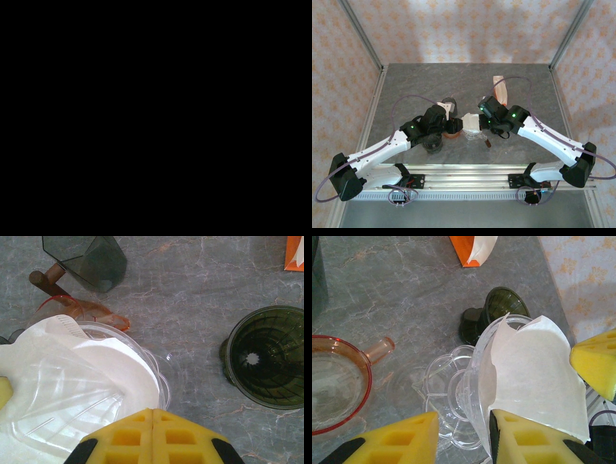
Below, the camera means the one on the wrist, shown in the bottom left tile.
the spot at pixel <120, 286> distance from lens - 31.5 cm
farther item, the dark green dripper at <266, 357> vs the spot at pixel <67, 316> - the dark green dripper at <266, 357>
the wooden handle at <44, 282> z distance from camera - 24.1 cm
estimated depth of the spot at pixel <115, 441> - 6.8 cm
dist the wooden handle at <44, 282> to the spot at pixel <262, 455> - 37.7 cm
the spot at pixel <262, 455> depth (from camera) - 25.4 cm
